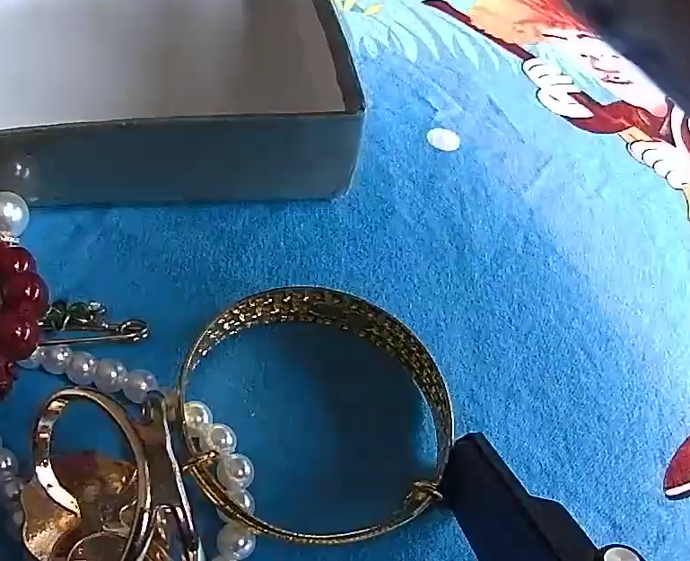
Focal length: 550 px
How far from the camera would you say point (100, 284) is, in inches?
around 5.2 in

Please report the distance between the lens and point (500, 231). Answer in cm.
around 17.0 cm

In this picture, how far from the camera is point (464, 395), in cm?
around 13.2 cm

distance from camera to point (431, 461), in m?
around 0.121 m

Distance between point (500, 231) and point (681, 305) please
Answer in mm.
around 73 mm

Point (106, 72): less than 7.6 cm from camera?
no

